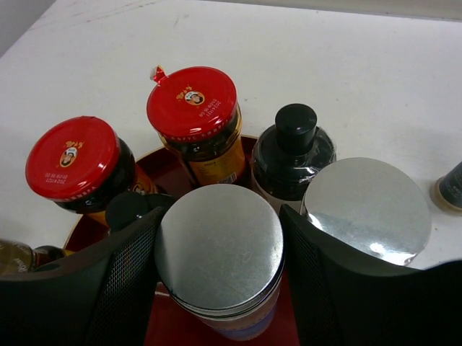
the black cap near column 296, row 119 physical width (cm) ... 2.2
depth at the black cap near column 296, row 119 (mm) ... 169
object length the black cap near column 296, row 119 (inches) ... 1.2
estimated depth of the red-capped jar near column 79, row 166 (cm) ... 18.6
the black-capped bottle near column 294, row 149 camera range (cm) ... 17.8
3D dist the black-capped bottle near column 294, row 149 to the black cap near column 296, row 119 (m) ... 0.019
